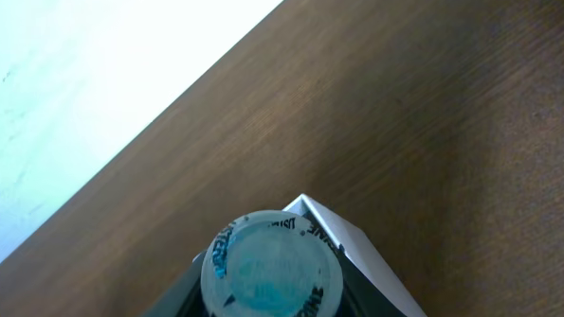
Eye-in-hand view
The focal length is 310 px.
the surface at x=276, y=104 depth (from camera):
11.8 inches
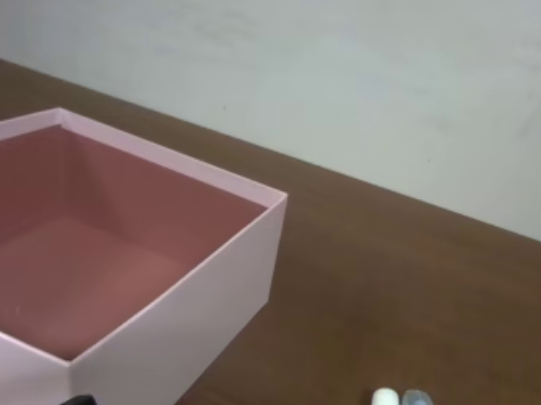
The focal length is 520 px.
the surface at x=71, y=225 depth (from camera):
17.7 inches
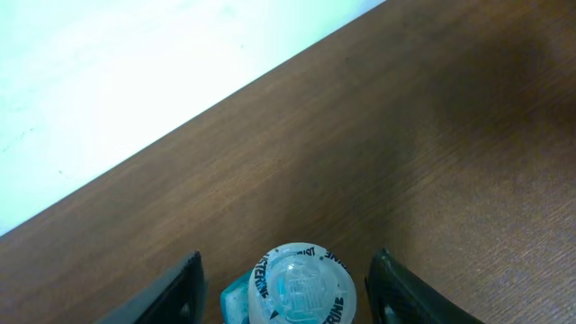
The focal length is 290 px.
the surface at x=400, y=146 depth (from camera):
11.3 inches
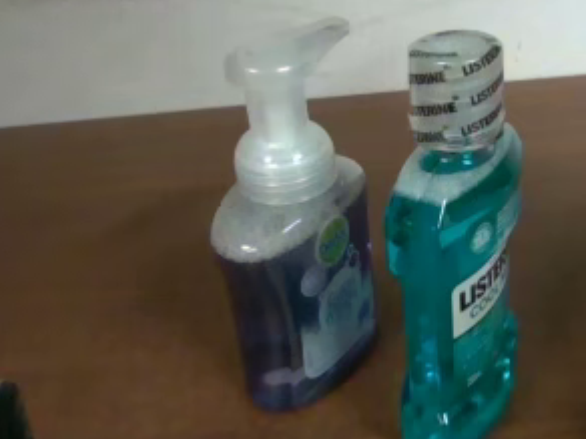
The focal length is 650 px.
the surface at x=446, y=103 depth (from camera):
7.9 inches
